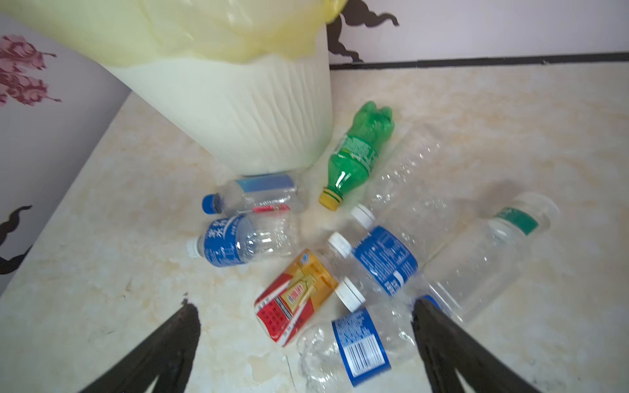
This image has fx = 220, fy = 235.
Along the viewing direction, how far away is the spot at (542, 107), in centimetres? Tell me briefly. The depth of the spot at (542, 107) is 32.4 centimetres.
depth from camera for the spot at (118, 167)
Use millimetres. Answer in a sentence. Seen from the camera, the spot at (118, 167) lies at a depth of 490 millimetres.
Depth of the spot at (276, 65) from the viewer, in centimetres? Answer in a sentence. In camera coordinates, the spot at (276, 65) has a depth of 19.8 centimetres.
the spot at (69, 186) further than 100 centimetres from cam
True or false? False
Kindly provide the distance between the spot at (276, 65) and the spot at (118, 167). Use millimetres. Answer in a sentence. The spot at (276, 65) and the spot at (118, 167) sit about 491 millimetres from each other.
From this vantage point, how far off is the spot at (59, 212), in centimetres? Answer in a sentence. From the lens, the spot at (59, 212) is about 47.6 centimetres away.
